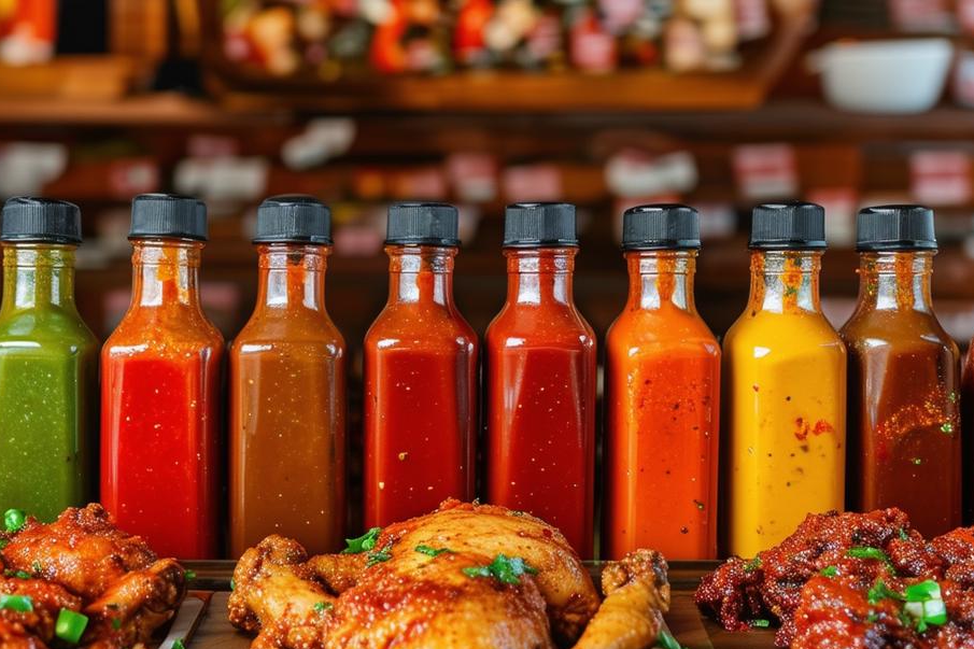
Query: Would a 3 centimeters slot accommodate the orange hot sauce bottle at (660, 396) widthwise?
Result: No.
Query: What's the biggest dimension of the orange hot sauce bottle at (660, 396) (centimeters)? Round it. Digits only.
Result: 17
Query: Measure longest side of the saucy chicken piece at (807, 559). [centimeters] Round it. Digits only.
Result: 10
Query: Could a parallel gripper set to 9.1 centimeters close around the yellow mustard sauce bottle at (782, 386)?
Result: Yes.
